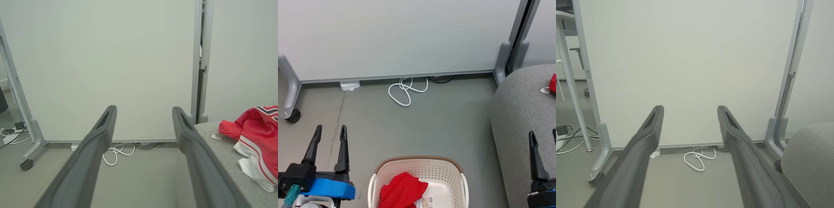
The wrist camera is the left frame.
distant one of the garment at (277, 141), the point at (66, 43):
the point at (66, 43)
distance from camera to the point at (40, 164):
872mm
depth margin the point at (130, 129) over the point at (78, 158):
794mm
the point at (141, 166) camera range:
782mm
